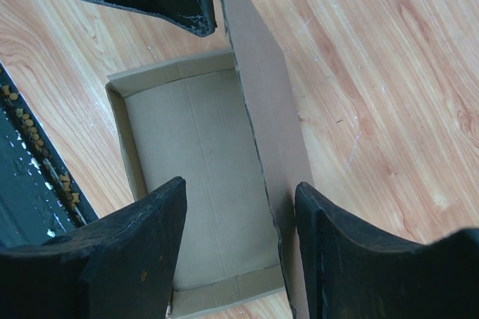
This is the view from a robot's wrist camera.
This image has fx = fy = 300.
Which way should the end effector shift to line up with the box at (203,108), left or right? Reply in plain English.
To reach the box at (203,108), the hand has to go left.
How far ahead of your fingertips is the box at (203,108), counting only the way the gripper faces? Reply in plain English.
Measured along the approach axis, the fingertips are short of the box at (203,108) by 0.127 m.
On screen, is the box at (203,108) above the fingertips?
Yes.
